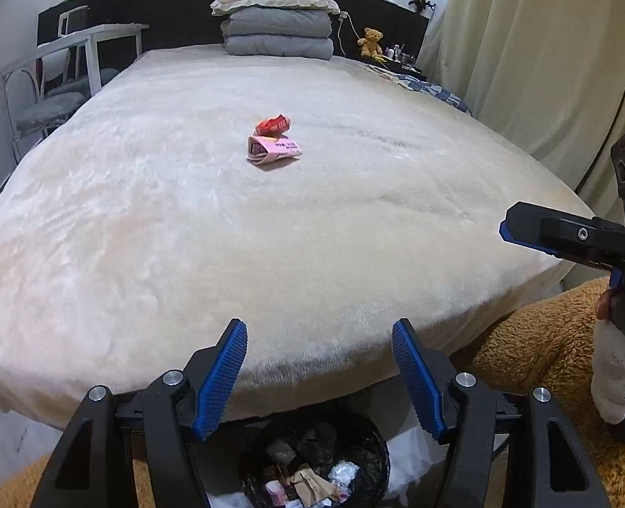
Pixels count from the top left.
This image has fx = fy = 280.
Tell which is farther away: the small teddy bear seen at (370, 42) or the spot at (364, 312). -> The small teddy bear seen at (370, 42).
Estimate, in the real 3D scene, the distance from the spot at (461, 72) to the small teddy bear seen at (370, 42). -> 0.716 meters.
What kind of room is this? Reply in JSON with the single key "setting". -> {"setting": "bedroom"}
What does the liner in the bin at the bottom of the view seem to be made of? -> It seems to be made of thin black plastic.
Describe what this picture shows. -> A gripper with blue-padded jaws faces a large bed with two small crumpled pieces of packaging on it, while a lined trash bin sits on the floor below and part of a second gripper shows at the right.
State how much farther from the camera the folded grey quilt seen at (279, 38) is than the bed seen at (275, 232). -> 0.929 meters.
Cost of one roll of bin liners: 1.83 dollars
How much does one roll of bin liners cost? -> One roll of bin liners costs 1.83 dollars.
